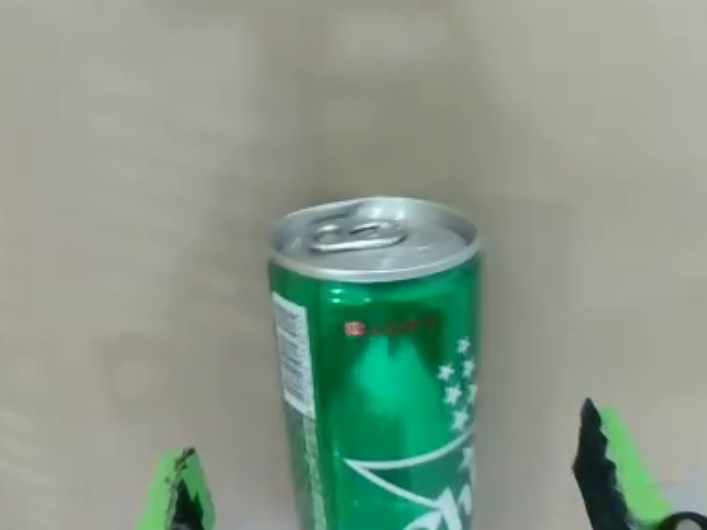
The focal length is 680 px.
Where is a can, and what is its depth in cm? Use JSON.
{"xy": [372, 275], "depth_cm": 14.1}
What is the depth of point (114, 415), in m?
0.206
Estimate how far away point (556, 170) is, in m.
0.187
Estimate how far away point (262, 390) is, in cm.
20.6
